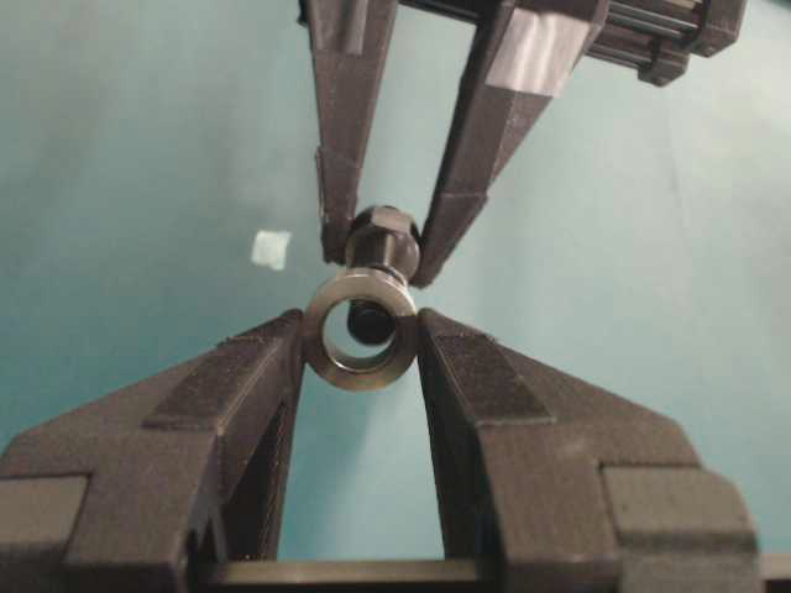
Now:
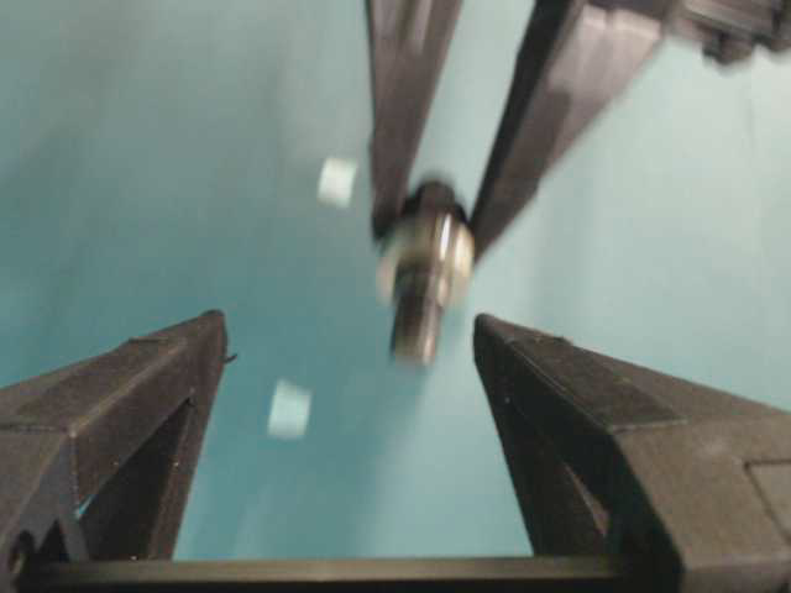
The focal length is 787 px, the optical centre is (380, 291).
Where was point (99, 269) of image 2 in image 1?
[25, 325]
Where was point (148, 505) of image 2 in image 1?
on the gripper
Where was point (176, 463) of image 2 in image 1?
on the gripper
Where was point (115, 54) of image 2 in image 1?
[46, 109]
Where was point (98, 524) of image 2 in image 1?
on the gripper
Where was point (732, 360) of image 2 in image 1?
[697, 399]
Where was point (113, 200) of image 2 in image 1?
[41, 254]
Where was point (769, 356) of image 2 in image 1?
[734, 394]
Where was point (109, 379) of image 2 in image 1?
on the gripper
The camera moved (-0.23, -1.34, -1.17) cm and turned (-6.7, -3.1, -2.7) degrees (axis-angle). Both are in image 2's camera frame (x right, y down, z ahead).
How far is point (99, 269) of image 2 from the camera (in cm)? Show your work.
Match in image 1: (25, 325)
Lens distortion: small
With the camera's turn undone = (25, 325) rotated by (6.7, 3.1, 2.7) degrees = (75, 218)
Disparity in y = 218 - 269 = -51 px
Pixels from centre = 218 - 291 = -73 px
Depth = (focal length * move down - pixels from centre * move ahead) / disparity = (787 * (-1.34) - (-73) * (-1.17)) / (-51) = (-1054.58 - 85.41) / (-51) = -1139.99 / (-51) = 22.4 cm
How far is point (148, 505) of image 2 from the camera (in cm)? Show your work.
Match in image 1: it moves with the camera, so can't triangulate
Depth by eye ≈ 12.1 cm
